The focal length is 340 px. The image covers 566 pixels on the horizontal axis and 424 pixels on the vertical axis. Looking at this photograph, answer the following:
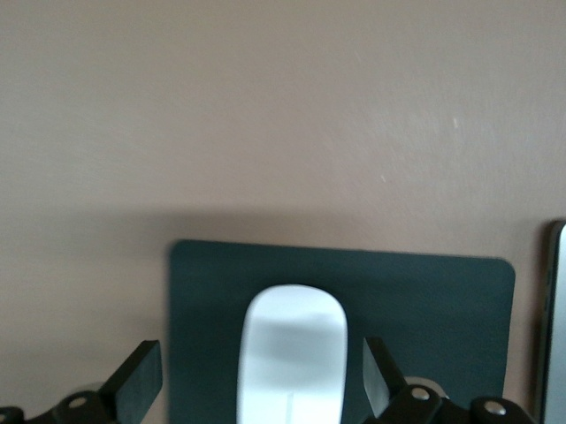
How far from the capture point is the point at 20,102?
20.6 centimetres

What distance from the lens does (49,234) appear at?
0.702 feet

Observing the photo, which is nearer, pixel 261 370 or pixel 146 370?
pixel 146 370

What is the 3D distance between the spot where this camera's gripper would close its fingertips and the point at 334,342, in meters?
0.048

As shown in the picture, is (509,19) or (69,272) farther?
(69,272)

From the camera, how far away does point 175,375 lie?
217 mm

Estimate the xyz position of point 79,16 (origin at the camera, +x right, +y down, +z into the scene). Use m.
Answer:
(-0.120, -0.116, 0.197)

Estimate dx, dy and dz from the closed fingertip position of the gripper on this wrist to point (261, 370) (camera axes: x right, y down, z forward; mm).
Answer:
(-4, 27, 31)

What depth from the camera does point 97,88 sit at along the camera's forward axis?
0.201 metres

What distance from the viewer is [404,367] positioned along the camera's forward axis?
20.3 centimetres

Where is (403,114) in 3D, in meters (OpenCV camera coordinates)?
(0.065, -0.056, 0.188)

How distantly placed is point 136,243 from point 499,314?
218 mm

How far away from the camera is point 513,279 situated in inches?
7.57

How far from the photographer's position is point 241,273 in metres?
0.206

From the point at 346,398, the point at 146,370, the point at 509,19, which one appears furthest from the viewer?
the point at 346,398

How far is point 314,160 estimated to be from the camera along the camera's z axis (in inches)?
7.67

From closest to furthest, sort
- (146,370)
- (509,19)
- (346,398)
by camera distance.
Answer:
(146,370)
(509,19)
(346,398)

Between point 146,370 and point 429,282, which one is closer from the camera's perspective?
point 146,370

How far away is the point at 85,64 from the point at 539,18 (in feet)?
0.823

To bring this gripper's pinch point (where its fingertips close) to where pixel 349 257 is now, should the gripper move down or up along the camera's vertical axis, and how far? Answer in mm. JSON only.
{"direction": "up", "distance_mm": 38}

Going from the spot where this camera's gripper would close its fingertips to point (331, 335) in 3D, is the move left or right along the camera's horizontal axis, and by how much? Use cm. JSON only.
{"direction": "right", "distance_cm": 3.6}

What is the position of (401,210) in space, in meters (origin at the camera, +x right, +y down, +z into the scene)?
(0.065, -0.003, 0.194)

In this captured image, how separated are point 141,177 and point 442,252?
0.181 meters

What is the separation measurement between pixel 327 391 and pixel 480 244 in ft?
0.395

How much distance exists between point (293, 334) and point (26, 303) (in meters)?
0.175

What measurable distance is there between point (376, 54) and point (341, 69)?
0.065 ft

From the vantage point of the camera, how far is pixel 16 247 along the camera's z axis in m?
0.217
